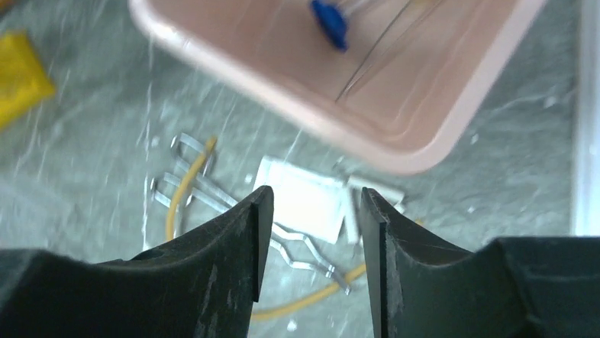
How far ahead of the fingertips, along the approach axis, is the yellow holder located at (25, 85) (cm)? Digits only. 20.2
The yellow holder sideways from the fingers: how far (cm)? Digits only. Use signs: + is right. -32.6
